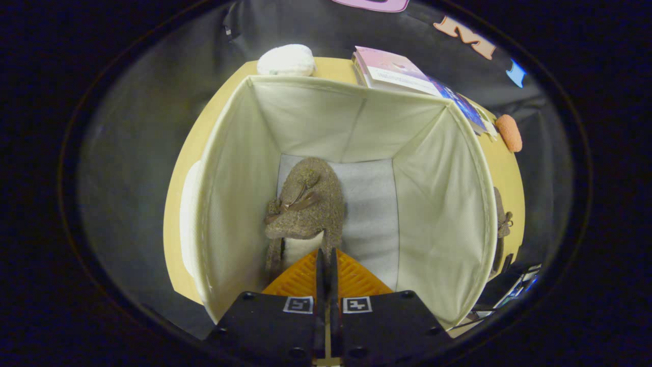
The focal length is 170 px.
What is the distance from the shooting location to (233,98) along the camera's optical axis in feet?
0.287

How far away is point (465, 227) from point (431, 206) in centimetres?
5.7

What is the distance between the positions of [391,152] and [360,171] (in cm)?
5.9

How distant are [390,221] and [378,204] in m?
0.035

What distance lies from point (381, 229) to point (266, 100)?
231 millimetres

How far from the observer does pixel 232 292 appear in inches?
3.27

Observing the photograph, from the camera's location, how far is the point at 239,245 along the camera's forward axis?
11.1 cm

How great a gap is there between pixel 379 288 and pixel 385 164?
223mm

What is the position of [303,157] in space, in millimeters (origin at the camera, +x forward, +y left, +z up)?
(238, 39, 54)

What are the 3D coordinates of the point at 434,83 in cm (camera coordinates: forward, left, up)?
(29.4, -28.6, 33.6)

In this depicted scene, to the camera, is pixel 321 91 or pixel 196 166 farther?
pixel 196 166

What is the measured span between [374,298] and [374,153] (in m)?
0.201

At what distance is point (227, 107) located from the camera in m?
0.085

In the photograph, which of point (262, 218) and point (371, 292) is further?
point (262, 218)

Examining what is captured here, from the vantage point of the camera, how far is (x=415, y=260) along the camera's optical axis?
0.573 ft

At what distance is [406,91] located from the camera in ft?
0.763

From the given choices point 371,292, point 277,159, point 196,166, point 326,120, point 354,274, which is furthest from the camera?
point 196,166

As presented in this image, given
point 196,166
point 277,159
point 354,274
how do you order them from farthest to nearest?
point 196,166 → point 277,159 → point 354,274

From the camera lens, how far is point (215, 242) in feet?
0.263

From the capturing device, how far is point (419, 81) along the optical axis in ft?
0.778

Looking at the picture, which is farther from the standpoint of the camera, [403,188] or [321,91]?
[403,188]

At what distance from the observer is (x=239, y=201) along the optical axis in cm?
11.6

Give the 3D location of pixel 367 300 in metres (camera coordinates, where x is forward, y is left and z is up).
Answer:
(0.063, -0.018, -0.062)
